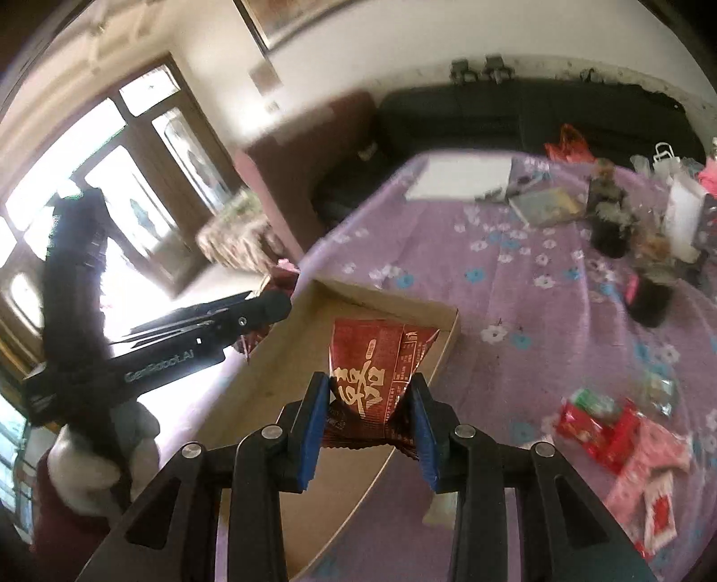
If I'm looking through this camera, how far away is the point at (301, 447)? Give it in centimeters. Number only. 7.1
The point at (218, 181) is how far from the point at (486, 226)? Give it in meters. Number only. 3.216
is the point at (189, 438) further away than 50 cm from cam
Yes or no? No
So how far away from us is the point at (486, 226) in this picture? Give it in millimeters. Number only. 367
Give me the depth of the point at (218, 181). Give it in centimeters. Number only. 260.7
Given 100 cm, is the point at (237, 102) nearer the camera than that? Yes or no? No
